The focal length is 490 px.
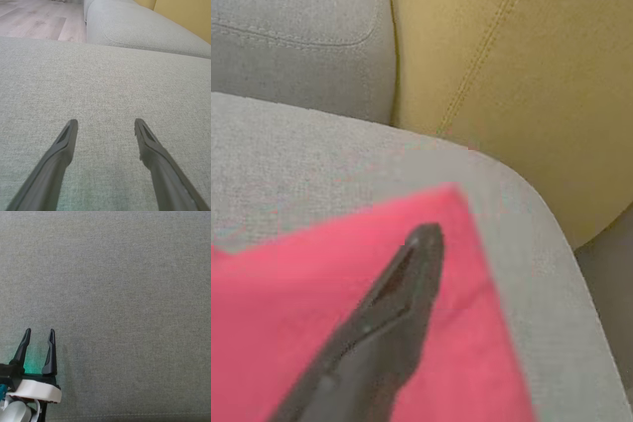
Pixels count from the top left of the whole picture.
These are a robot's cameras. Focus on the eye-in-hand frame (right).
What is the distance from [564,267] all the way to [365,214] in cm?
14.0

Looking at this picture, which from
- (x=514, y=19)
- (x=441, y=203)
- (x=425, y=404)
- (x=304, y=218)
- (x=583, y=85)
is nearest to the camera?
(x=425, y=404)

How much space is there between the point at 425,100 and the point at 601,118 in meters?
0.166

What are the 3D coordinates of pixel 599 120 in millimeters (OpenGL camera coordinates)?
(166, 86, -439)

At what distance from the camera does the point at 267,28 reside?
0.415m

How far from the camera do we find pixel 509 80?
401mm

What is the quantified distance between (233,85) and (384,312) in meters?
0.382

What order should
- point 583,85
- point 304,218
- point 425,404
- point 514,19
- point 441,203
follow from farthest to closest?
point 583,85, point 514,19, point 441,203, point 304,218, point 425,404

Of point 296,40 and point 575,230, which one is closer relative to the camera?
point 296,40

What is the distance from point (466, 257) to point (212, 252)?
120mm

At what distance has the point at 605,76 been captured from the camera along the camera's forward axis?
39.6 cm

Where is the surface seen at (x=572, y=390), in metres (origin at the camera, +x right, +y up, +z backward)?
(0.081, -0.098, -0.259)

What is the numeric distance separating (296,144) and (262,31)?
155 millimetres

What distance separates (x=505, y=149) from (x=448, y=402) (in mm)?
298

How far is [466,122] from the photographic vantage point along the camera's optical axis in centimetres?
44.1

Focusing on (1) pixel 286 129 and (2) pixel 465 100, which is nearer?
(1) pixel 286 129

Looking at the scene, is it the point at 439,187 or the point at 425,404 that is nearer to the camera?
the point at 425,404

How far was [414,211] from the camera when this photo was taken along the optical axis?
290mm

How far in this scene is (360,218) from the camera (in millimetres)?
274

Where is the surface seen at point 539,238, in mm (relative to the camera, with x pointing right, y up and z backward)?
(82, -20, -334)

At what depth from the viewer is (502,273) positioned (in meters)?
0.294

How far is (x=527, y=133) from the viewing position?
0.444m

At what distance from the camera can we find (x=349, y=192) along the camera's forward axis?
0.292 metres
